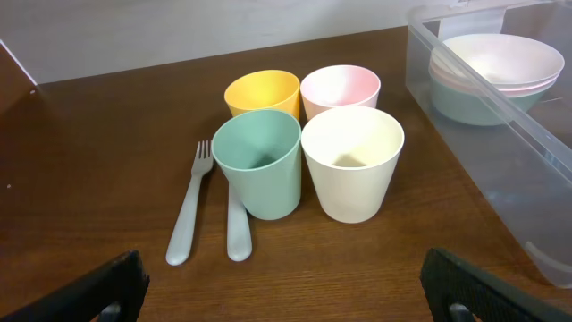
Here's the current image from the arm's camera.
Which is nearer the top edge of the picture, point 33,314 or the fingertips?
The fingertips
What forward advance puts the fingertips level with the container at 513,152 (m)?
0.122 m
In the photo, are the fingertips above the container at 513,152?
No
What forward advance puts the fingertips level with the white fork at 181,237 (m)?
0.142 m
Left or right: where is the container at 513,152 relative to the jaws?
Right
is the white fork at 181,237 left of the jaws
Yes
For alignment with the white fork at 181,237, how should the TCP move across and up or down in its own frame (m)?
Left 0.098 m; down 0.111 m
